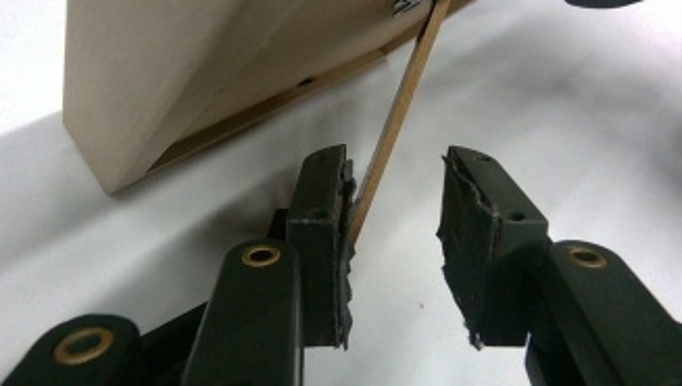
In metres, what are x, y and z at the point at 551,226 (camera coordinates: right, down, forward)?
(0.083, 0.013, 0.176)

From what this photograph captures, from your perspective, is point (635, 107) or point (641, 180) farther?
point (635, 107)

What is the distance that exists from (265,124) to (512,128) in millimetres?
108

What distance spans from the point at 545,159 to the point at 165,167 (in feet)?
0.498

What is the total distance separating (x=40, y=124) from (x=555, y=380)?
0.143 metres

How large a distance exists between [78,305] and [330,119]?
96mm

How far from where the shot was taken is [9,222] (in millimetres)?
118

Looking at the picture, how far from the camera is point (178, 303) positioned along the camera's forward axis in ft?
0.399

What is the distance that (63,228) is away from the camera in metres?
0.121

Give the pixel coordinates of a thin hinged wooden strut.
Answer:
(403, 109)

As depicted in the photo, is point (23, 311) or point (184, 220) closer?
point (23, 311)

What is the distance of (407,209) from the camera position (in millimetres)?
158

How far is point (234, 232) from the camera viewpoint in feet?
0.443

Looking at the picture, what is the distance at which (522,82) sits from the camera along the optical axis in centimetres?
21.3

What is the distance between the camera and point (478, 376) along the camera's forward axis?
13.8 centimetres

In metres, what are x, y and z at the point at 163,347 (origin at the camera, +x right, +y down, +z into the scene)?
(-0.025, 0.022, 0.065)

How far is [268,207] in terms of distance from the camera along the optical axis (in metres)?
0.142

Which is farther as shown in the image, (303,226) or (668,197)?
(668,197)
